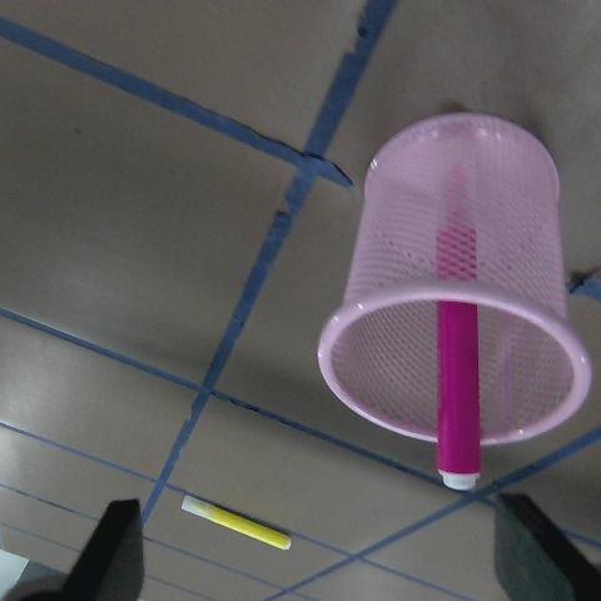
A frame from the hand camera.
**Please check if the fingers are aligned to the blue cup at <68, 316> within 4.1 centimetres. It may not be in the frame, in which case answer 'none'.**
none

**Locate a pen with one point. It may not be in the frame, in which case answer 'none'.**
<455, 374>

